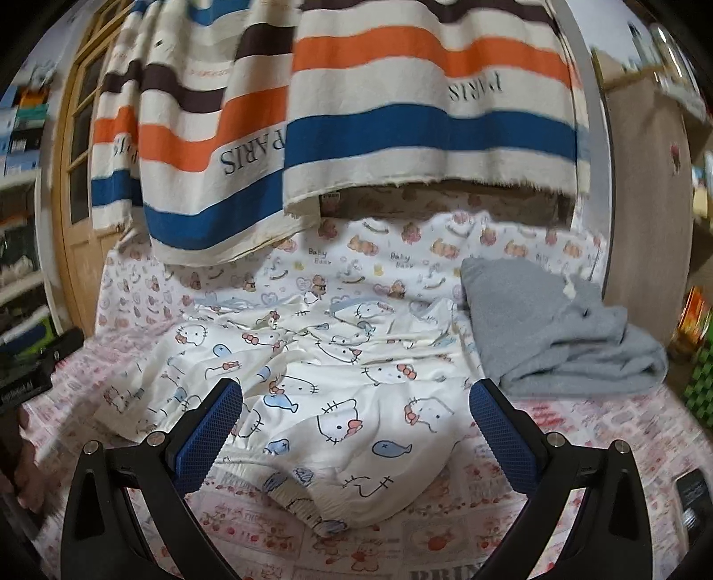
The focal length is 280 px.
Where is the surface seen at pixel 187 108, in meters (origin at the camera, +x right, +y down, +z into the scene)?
(-0.308, -0.350, 0.334)

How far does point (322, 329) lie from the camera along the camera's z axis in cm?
34.6

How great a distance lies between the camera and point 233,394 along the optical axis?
0.097 m

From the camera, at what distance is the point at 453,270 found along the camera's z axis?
0.428 meters

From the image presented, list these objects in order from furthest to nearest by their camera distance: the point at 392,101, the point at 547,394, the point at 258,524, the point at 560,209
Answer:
the point at 560,209 → the point at 392,101 → the point at 547,394 → the point at 258,524

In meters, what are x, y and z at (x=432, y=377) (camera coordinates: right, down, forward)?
(0.074, 0.076, 0.257)

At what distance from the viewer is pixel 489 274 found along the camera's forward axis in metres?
0.344

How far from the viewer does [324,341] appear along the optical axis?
32.0 centimetres

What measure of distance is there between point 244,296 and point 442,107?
1.511 ft

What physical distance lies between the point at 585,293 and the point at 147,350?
2.095 feet

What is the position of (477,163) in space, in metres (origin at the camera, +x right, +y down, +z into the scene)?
(0.198, -0.224, 0.376)

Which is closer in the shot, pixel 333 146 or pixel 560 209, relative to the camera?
pixel 333 146

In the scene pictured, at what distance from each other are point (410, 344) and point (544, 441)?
24.6cm

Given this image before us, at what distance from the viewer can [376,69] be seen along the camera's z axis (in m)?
0.272

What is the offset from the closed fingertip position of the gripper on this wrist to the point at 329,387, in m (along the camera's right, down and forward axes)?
(-0.027, 0.046, 0.123)

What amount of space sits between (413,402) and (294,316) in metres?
0.207

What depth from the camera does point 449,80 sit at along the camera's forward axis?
330 mm

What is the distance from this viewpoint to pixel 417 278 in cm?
43.2

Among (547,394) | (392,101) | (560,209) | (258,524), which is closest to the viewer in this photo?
(258,524)

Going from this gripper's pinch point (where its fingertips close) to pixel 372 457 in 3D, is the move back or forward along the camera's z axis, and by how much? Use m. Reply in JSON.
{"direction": "forward", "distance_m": 0.052}

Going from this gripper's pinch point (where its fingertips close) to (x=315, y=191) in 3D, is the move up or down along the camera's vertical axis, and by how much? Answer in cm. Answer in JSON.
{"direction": "up", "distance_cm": 17.5}

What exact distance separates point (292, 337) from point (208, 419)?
25.3cm

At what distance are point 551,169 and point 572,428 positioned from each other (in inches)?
13.66

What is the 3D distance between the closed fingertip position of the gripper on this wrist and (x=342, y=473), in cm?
9.3

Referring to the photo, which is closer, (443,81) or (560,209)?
(443,81)

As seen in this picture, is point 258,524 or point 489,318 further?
point 489,318

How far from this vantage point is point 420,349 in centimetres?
29.8
